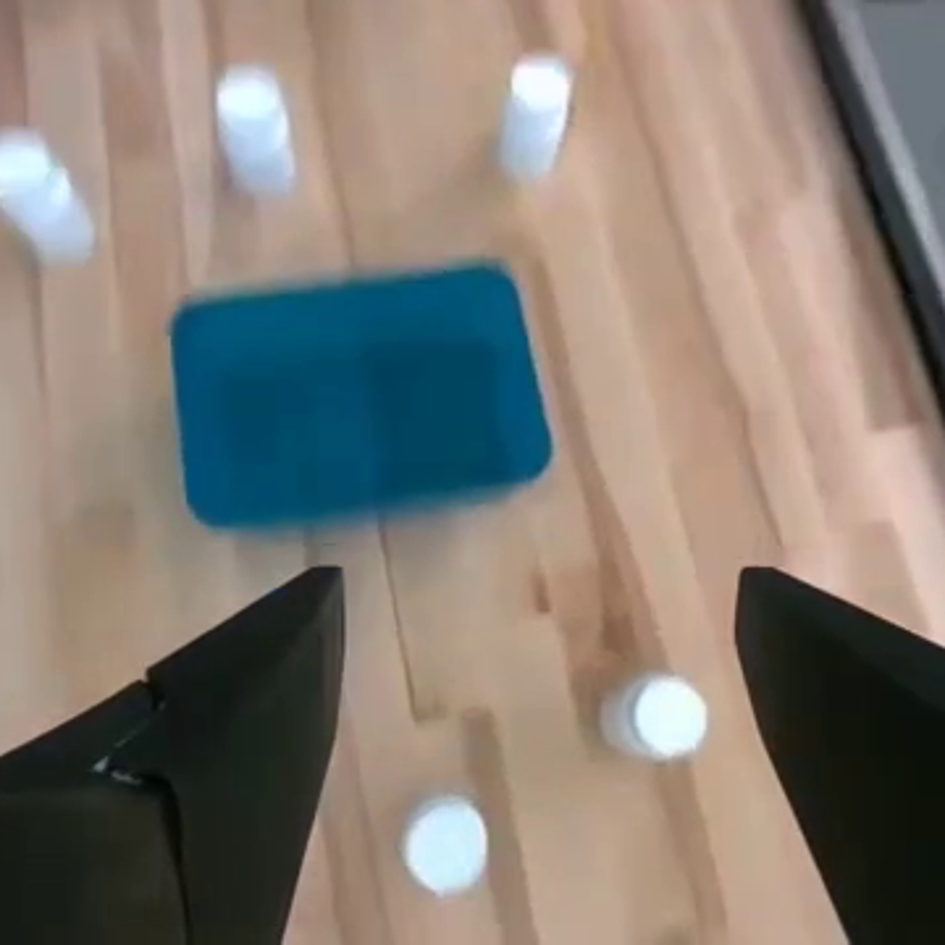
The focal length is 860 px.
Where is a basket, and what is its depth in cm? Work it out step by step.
Location: (360, 395)
Endpoints: (180, 422), (537, 374)
Size in the image = √((537 − 180)² + (422 − 374)²) = 360 px
Physical size ≈ 20.3 cm
Depth = focal length × physical size / size in the image = 860 × 20.3 / 360 = 48.5 cm
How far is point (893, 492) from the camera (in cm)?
52.0
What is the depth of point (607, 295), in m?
0.535
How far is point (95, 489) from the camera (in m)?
0.471
